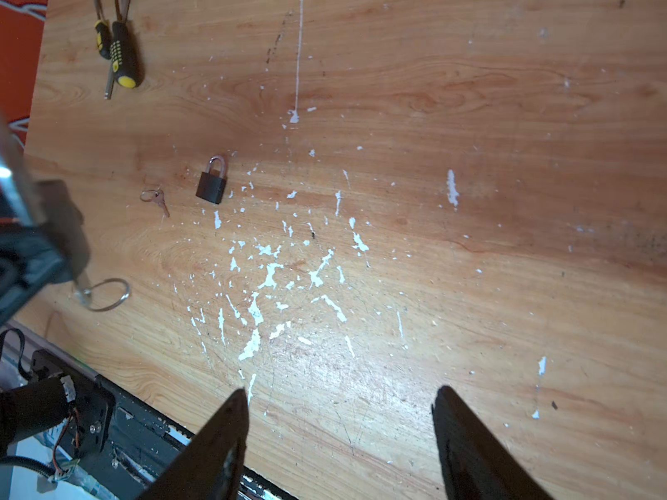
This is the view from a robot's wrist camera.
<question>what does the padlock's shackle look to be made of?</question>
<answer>shiny metal</answer>
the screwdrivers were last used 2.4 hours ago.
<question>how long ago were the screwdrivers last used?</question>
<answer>they were last used 2.4 hours ago.</answer>
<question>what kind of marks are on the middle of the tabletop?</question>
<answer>pale, chipped patches and scratches</answer>
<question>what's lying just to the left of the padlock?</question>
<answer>a small key on a ring is lying just to the left of it.</answer>
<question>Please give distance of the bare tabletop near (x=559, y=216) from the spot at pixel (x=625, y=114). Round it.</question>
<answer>0.08 m.</answer>
